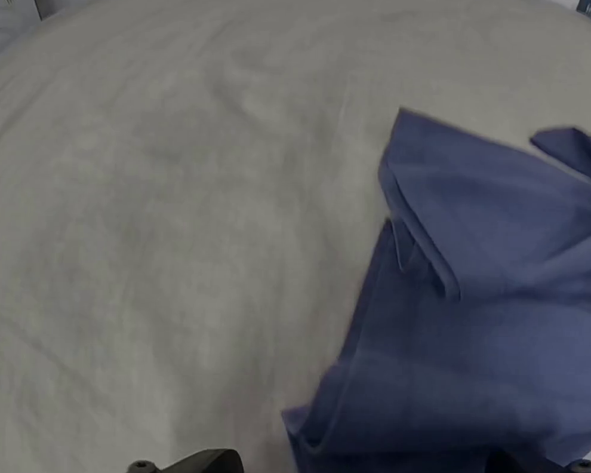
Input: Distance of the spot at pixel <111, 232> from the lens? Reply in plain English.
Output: The spot at pixel <111, 232> lies at roughly 17.2 cm from the camera.
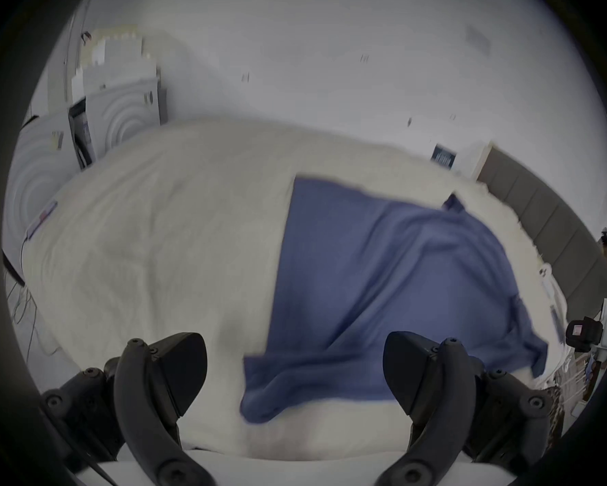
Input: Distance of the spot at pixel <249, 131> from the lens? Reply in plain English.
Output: The spot at pixel <249, 131> lies at roughly 72.5 cm from the camera.
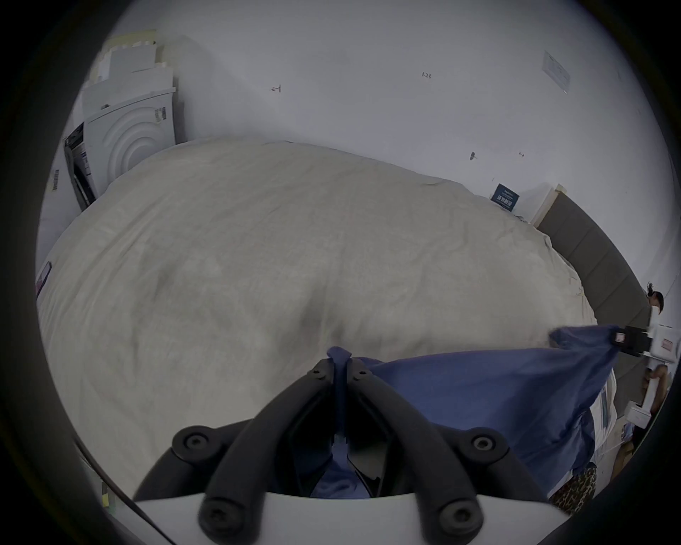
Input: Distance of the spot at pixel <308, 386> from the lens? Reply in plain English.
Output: The spot at pixel <308, 386> lies at roughly 8.0 cm from the camera.
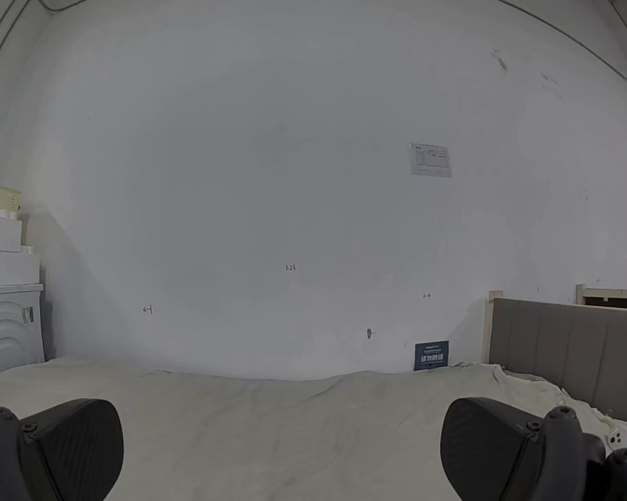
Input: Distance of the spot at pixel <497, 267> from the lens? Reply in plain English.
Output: The spot at pixel <497, 267> lies at roughly 127.5 cm from the camera.
